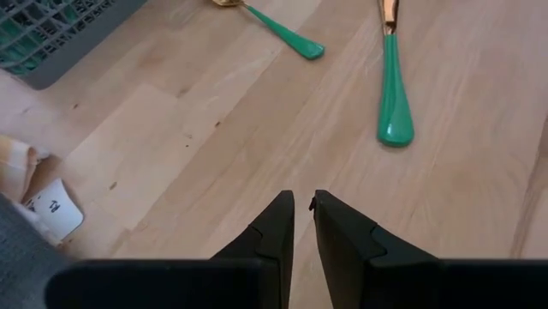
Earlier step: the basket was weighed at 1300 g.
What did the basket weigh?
1300 g

Guess how far the spot at column 394, row 102 is from the lens.
about 189 mm

Check: the spoon handle at column 291, row 39 nearer than 300 mm to camera? True or false?
true

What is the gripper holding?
Nothing

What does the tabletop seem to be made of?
Wood

Quick sanity check: the small white card at column 51, row 206 more than 460 mm out from the camera? True or false?
false

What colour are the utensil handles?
Green

